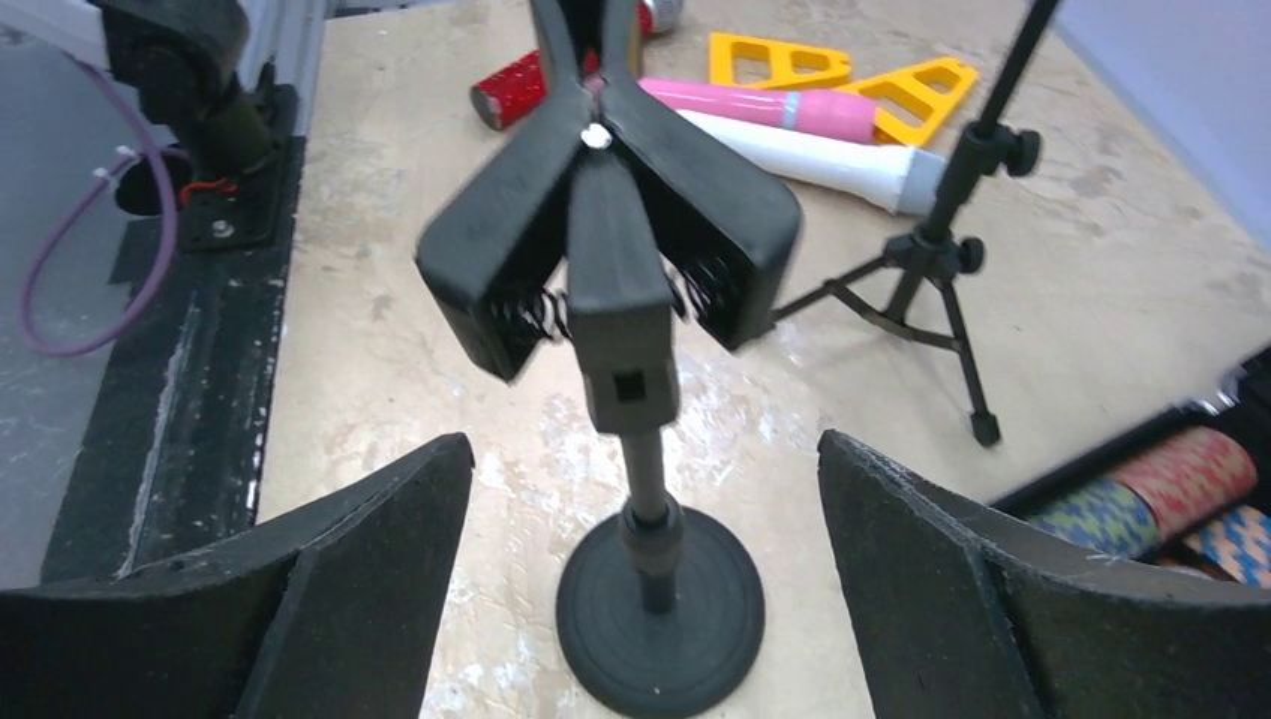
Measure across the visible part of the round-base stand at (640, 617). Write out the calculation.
Physical size ≈ 10.6 cm
Edges: (558, 626), (763, 604)
Size in the image = √((763 − 558)² + (626 − 604)²) = 206 px
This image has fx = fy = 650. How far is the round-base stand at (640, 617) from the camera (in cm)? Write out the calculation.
Distance = focal length × physical size / size in the image = 650 × 10.6 / 206 = 33.4 cm
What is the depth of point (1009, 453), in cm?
38.7
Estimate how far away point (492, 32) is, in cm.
64.5
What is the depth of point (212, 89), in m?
0.446
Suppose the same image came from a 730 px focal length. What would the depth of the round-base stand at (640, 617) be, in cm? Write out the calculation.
Distance = focal length × physical size / size in the image = 730 × 10.6 / 206 = 37.6 cm
